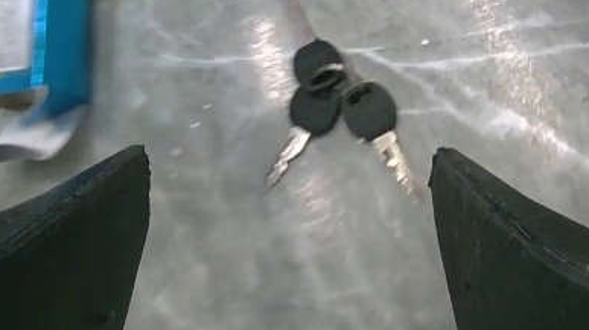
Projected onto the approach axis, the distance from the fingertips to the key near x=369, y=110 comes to 7.4 cm.
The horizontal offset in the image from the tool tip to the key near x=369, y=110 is 2.9 cm to the right.
